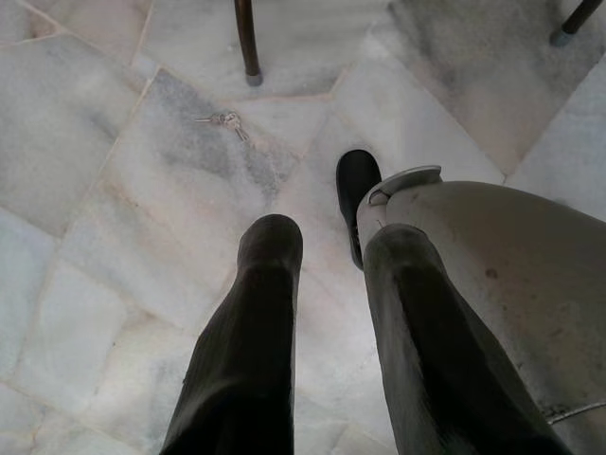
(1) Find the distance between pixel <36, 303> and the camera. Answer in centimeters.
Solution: I'd estimate 65.3 cm.
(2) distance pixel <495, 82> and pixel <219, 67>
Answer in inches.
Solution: Best guess: 17.0 in.
